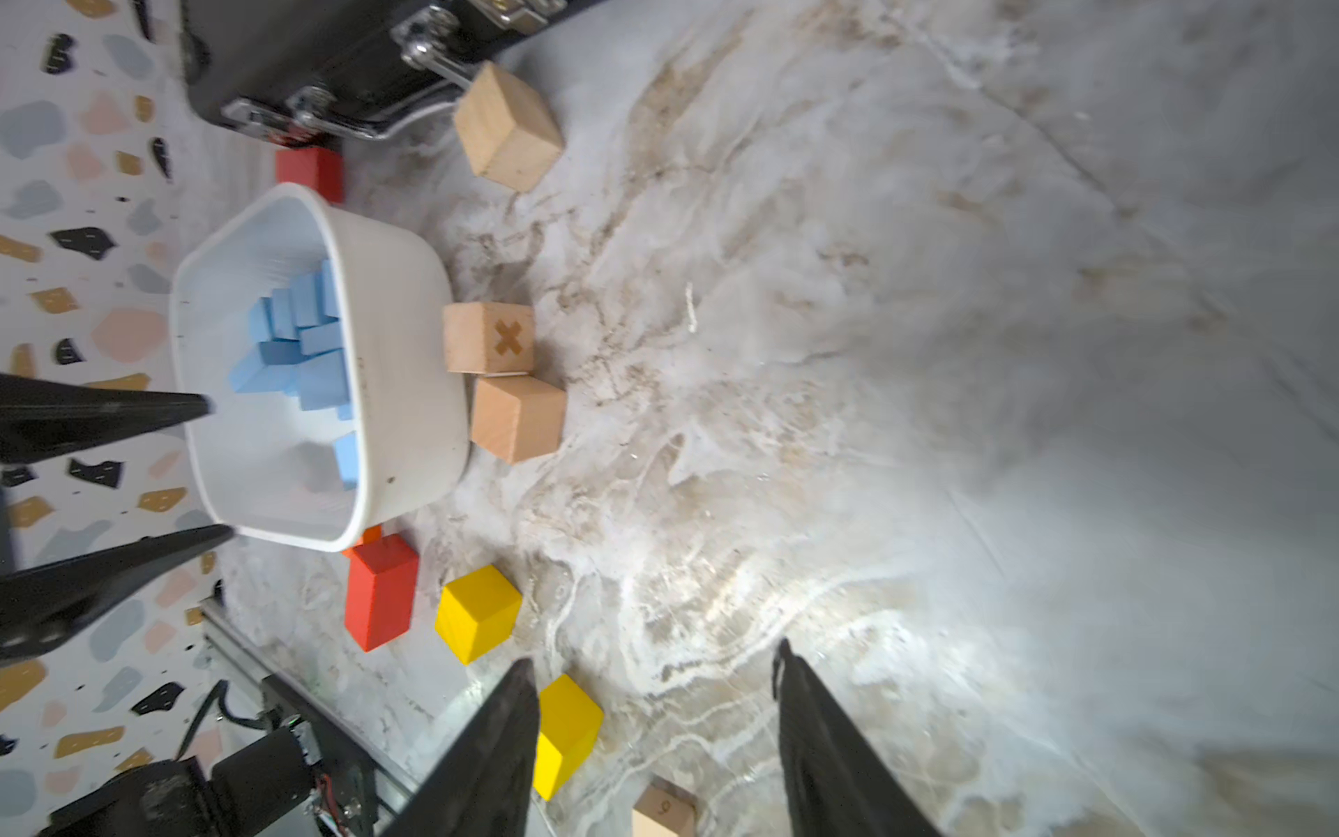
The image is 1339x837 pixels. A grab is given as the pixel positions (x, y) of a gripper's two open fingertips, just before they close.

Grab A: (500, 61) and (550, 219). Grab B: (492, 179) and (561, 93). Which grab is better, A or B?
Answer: B

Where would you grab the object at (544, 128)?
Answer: [[495, 216], [563, 59]]

